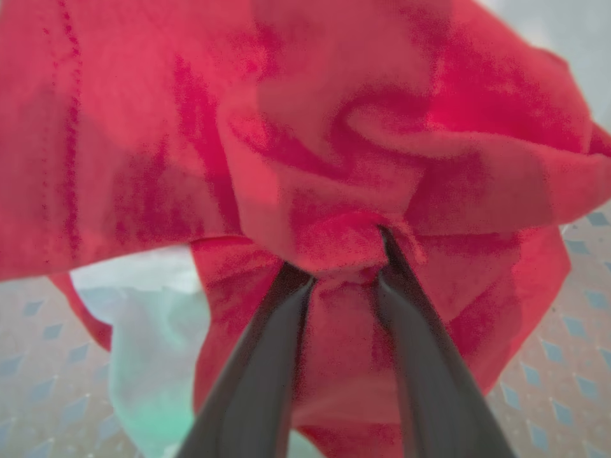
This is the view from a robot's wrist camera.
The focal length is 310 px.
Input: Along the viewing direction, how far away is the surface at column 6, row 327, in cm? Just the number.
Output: 10
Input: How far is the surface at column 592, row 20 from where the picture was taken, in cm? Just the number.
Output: 10
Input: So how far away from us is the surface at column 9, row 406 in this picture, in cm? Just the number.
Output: 10
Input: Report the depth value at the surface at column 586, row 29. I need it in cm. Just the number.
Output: 10
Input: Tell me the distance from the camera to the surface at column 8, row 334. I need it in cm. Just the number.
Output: 10
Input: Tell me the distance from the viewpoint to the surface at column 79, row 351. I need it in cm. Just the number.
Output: 12
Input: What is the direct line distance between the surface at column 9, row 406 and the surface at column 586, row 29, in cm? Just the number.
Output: 23
